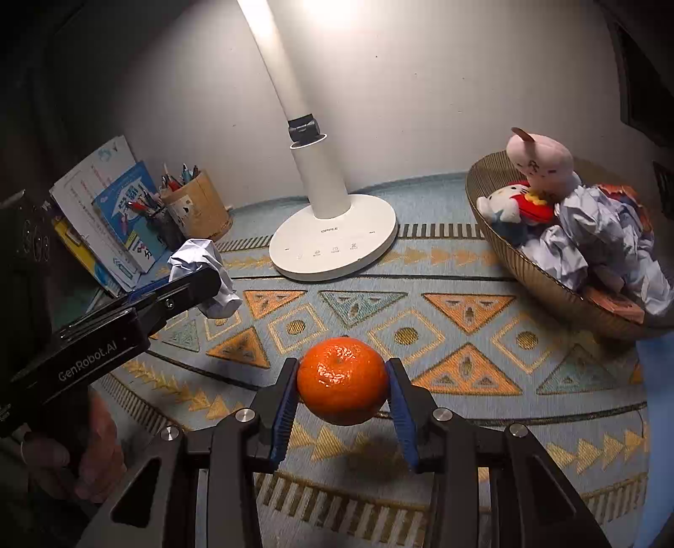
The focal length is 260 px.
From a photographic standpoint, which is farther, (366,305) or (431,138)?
(431,138)

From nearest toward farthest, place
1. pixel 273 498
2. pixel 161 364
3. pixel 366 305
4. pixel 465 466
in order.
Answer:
pixel 465 466 < pixel 273 498 < pixel 366 305 < pixel 161 364

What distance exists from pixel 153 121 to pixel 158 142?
5.0cm

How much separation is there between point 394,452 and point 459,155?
0.336 metres

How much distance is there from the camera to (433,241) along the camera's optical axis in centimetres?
26.2

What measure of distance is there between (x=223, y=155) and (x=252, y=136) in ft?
0.244

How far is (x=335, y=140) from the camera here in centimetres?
30.8

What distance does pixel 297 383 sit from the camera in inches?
4.18

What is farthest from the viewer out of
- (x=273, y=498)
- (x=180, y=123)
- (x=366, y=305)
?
(x=180, y=123)

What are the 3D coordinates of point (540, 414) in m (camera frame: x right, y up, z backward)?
(0.136, -0.078, -0.124)

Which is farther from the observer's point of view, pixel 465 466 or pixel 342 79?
pixel 342 79

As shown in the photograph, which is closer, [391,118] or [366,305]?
[366,305]

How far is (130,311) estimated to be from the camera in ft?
0.296

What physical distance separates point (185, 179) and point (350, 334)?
14.37 inches

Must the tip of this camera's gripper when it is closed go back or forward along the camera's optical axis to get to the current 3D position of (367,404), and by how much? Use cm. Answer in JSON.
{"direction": "back", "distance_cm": 3.3}

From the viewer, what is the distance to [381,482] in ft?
0.434

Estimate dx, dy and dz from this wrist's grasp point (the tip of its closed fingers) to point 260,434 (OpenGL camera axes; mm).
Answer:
(-26, -5, 59)

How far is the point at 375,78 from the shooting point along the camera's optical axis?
227 mm

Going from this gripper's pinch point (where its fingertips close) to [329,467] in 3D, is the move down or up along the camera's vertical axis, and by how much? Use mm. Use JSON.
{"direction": "down", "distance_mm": 75}

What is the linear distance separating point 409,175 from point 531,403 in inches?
12.15

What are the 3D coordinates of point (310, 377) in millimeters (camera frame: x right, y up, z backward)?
(-12, -31, -100)

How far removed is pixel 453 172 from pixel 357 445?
333mm

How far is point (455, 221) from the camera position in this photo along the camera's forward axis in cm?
27.4

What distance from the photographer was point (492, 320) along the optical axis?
0.184 metres

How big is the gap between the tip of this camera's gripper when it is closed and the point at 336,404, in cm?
3.5

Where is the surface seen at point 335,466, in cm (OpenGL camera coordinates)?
(-0.3, -11.1, -14.7)

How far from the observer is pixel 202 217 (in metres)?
0.378
